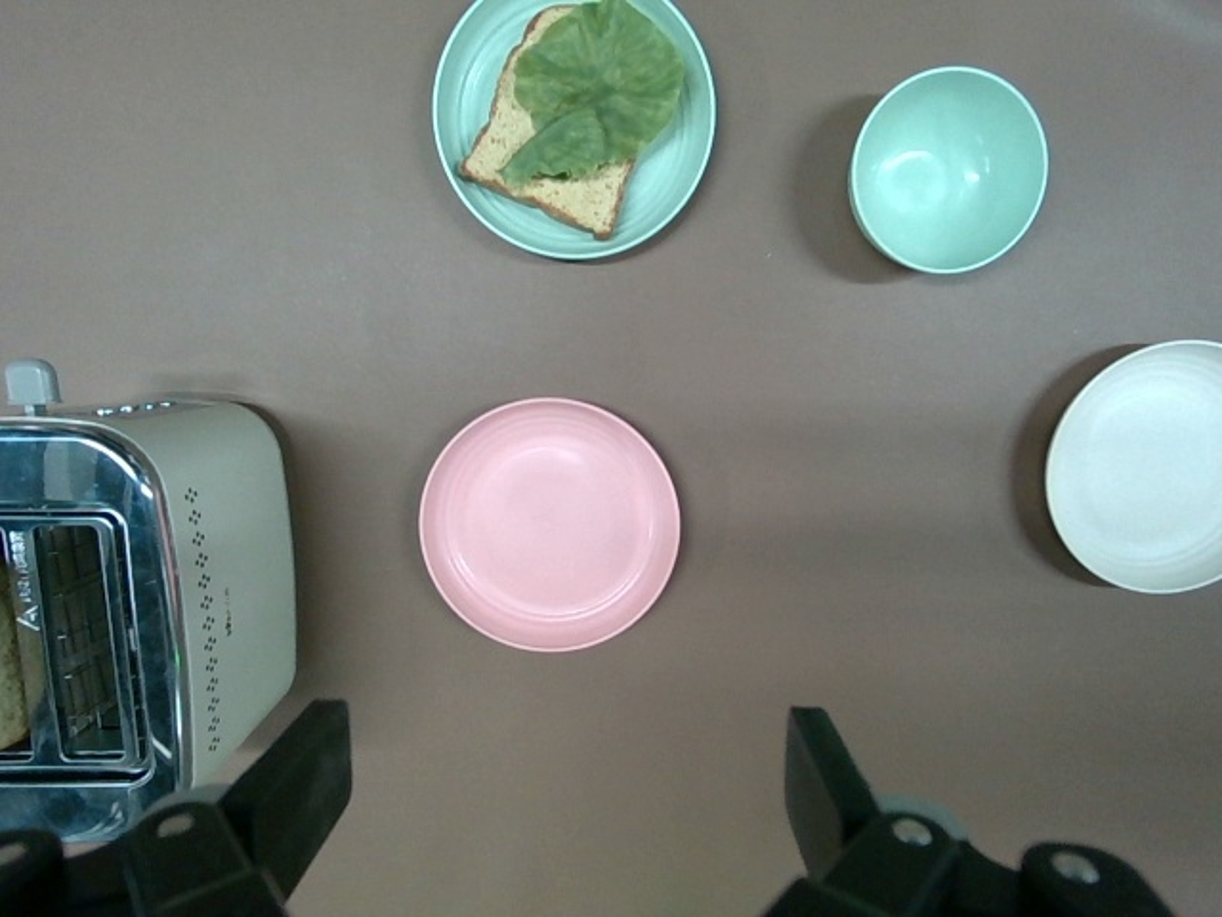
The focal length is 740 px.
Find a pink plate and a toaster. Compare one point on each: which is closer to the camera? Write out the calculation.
Pink plate: at (548, 505), depth ~ 57.9 cm
Toaster: at (149, 612), depth ~ 41.0 cm
Depths: 41.0 < 57.9
Answer: toaster
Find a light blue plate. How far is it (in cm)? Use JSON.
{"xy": [489, 29], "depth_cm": 52.4}
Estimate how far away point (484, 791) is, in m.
0.62
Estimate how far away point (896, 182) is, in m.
0.54
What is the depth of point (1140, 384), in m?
0.56
